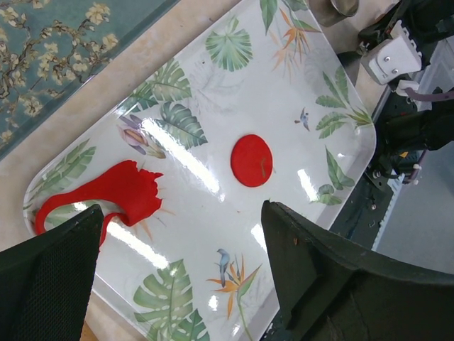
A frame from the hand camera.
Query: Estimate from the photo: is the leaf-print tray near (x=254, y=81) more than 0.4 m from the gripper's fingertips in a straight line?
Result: Nope.
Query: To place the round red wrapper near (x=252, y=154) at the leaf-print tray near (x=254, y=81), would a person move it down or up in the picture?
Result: Up.
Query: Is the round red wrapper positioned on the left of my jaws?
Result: Nope.
